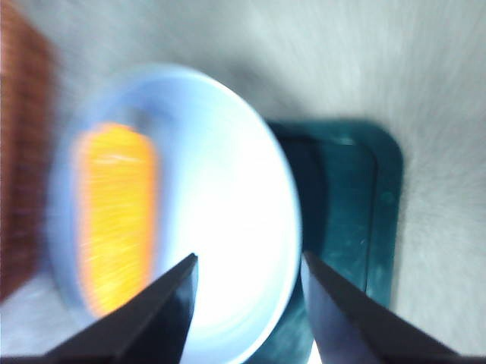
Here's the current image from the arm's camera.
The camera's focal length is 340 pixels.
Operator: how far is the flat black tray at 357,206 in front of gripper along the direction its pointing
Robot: 66 millimetres
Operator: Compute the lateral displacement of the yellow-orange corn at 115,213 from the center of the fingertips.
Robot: 85 millimetres to the left
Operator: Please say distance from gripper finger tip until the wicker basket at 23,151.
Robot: 266 millimetres
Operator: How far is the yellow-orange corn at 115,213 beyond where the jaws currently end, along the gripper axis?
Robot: 91 millimetres
